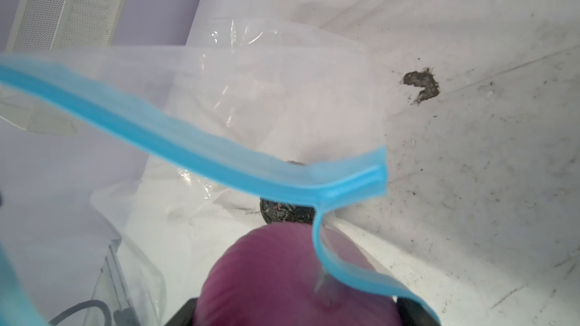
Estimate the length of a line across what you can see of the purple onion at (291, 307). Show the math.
True span: about 6.4 cm
Opposite edges: (196, 307), (396, 307)
Span in pixels = 396 - 196 = 200 px
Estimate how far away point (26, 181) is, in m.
0.46
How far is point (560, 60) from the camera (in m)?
0.14
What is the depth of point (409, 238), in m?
0.17
